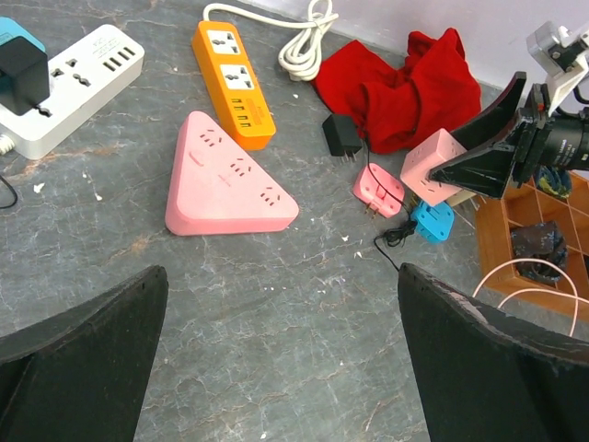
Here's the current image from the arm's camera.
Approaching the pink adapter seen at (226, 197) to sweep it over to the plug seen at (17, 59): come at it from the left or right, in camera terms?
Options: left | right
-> right
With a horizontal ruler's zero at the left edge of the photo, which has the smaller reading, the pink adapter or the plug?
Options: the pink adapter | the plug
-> the plug
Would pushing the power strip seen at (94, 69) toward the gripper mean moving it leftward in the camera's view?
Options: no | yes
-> no
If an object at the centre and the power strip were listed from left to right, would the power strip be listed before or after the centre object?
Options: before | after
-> before
